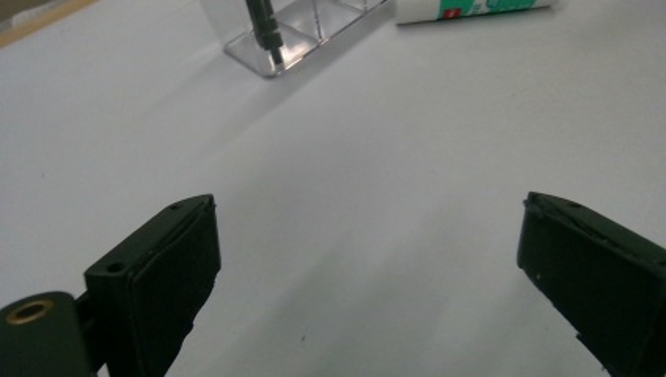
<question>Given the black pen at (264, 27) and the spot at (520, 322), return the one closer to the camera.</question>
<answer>the spot at (520, 322)</answer>
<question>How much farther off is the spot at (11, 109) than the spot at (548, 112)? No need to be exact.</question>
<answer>about 0.06 metres</answer>
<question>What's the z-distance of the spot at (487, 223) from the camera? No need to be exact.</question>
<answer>about 0.14 metres</answer>
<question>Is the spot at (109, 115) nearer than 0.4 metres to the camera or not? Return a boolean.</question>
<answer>true</answer>
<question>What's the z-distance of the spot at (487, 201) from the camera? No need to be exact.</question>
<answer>about 0.14 metres</answer>
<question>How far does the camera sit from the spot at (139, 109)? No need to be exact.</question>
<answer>about 0.21 metres</answer>
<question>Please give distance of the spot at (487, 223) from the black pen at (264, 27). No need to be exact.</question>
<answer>about 0.15 metres</answer>
